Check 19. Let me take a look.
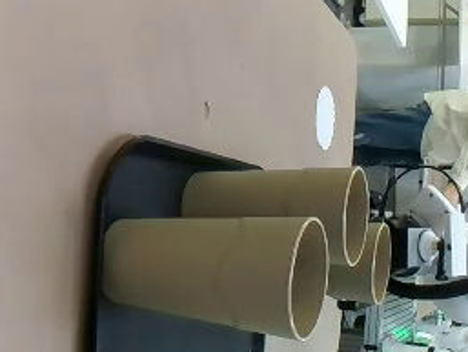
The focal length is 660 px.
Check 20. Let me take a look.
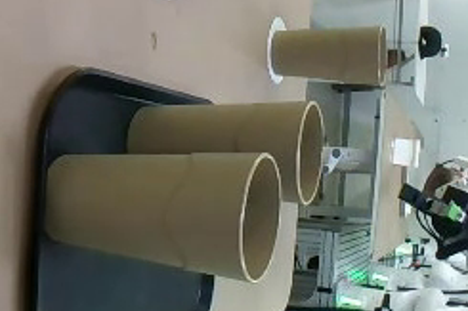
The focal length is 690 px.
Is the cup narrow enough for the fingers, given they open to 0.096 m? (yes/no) yes
